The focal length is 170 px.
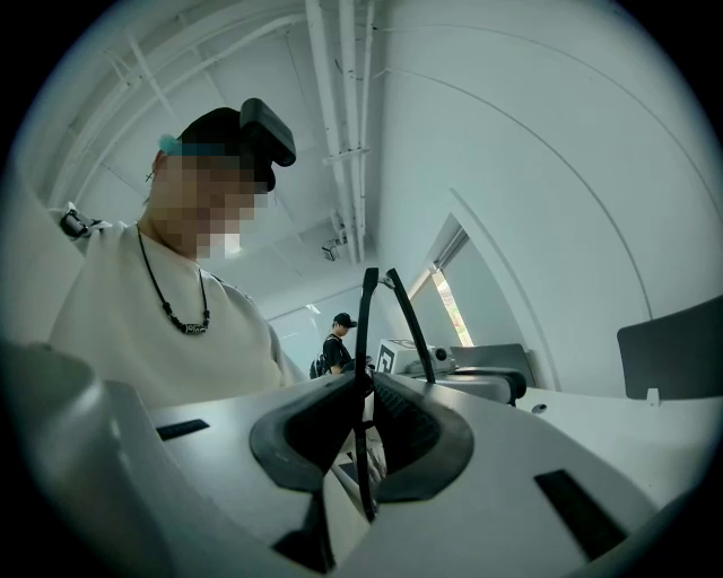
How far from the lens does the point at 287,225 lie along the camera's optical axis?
8.687 feet

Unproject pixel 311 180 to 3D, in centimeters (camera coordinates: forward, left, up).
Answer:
(203.9, 71.0, 149.5)

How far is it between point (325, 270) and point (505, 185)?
2.716 meters

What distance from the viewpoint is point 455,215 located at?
84.2 cm

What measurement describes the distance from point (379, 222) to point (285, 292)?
1.944 meters

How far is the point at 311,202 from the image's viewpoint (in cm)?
239.3

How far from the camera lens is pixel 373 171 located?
167.1 centimetres

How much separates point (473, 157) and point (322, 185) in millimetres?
2131

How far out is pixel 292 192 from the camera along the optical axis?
2.120 m

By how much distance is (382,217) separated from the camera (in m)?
2.086

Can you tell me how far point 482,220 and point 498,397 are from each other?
86.5cm

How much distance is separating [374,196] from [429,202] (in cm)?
120.0

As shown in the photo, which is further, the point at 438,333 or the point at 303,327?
the point at 303,327

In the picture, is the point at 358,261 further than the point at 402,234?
Yes

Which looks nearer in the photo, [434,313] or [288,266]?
[434,313]

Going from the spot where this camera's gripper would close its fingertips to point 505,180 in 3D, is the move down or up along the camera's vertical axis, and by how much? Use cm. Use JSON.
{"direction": "up", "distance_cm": 48.7}

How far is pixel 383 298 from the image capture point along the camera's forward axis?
2.687m

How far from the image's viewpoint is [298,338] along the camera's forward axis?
8.776 feet

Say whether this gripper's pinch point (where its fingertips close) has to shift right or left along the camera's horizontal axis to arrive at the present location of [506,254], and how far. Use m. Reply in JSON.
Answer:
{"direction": "right", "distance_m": 0.653}

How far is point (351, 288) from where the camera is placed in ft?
9.294

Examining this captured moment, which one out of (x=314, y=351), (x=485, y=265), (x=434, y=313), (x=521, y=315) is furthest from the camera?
(x=314, y=351)

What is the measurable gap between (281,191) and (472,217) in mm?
2358

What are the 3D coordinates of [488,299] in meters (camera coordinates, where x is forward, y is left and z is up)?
(1.044, -0.883, -0.072)

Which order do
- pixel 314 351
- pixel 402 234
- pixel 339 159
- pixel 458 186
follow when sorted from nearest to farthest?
pixel 458 186 → pixel 339 159 → pixel 402 234 → pixel 314 351

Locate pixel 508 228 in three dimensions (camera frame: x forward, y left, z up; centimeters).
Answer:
(56.9, -61.5, 25.8)

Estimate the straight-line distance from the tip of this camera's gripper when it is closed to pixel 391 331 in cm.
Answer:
255.1

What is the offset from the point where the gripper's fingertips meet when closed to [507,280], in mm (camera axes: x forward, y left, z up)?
(540, -671, 94)
